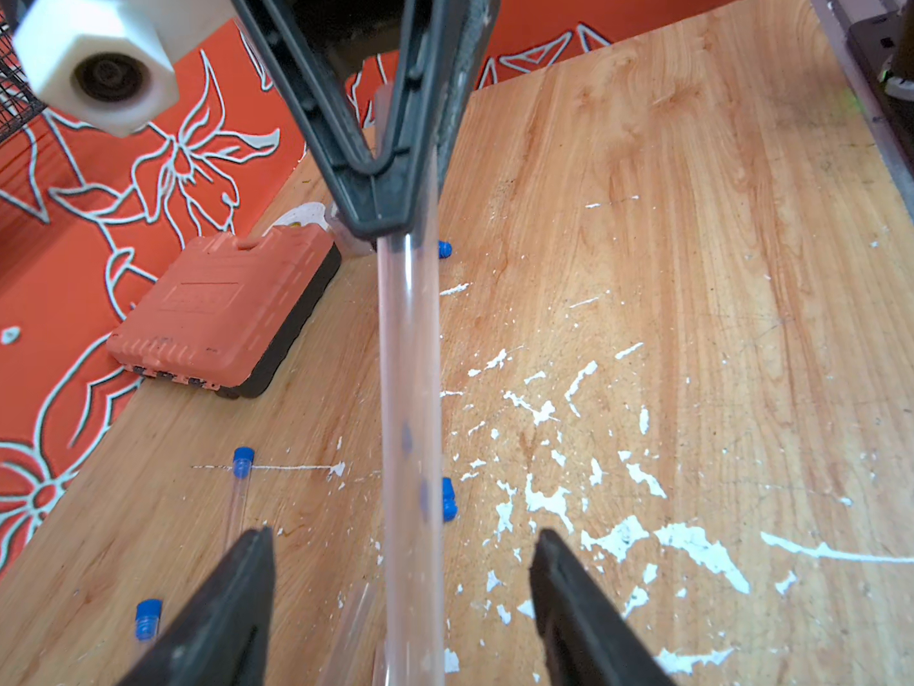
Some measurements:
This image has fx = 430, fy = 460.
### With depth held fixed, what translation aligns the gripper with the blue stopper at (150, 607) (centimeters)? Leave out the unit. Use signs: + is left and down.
(18.6, 23.8)

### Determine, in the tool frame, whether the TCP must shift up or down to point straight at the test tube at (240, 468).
down

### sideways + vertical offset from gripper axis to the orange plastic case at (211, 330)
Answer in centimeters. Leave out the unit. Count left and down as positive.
(19.5, 12.9)

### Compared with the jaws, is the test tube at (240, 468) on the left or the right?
left

